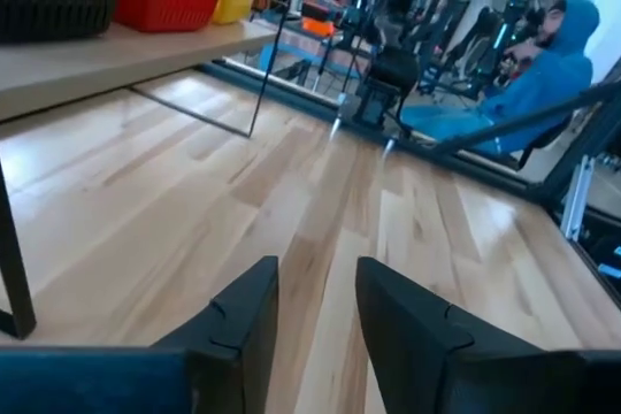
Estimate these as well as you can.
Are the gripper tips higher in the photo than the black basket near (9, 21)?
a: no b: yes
a
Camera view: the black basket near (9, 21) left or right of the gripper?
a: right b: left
b
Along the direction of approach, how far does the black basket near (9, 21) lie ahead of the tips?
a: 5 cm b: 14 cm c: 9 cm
c
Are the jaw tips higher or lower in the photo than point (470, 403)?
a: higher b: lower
a
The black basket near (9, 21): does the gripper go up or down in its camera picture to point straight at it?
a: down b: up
b
